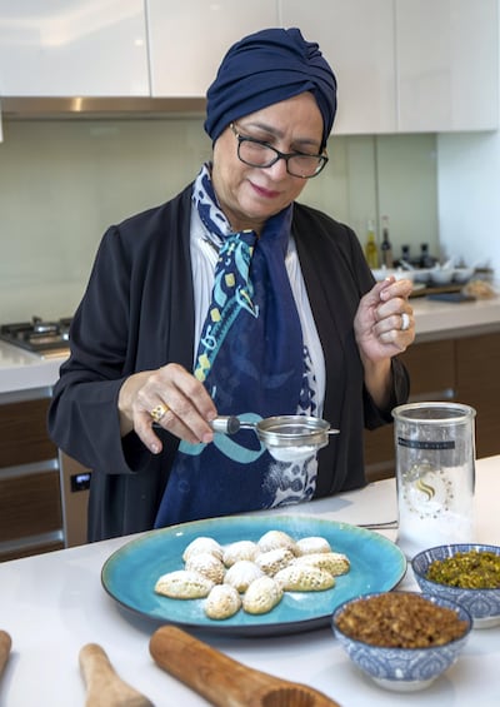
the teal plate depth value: 1.77 meters
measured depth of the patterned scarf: 2.26 meters
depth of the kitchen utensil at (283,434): 1.94 meters
